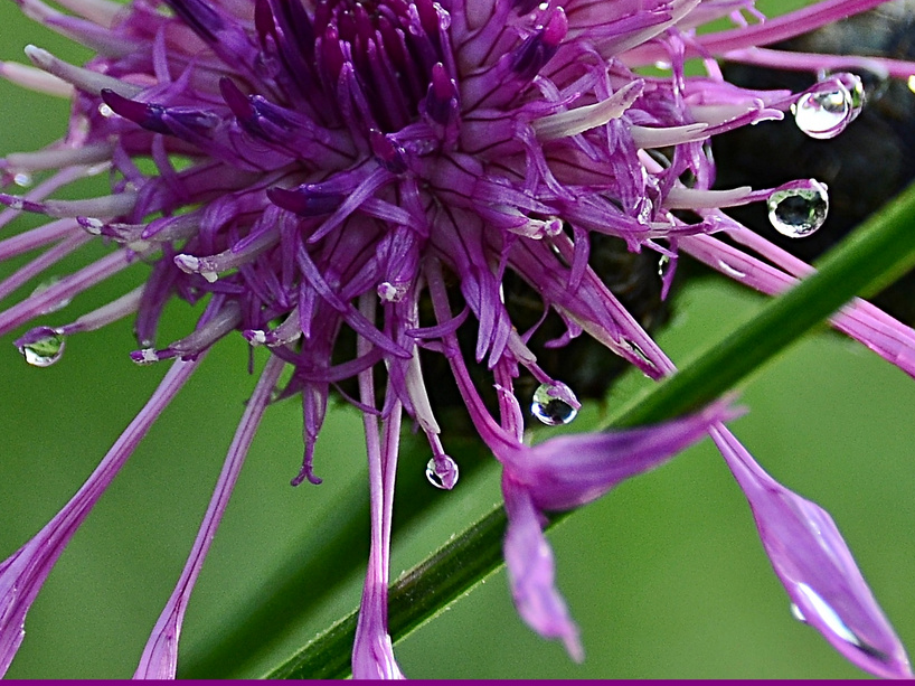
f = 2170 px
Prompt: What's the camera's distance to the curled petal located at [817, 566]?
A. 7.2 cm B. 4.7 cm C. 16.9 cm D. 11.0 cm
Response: A

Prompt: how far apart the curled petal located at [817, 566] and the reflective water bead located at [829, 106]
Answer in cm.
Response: 1.7 cm

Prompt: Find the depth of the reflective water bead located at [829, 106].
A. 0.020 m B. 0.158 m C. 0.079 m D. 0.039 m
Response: C

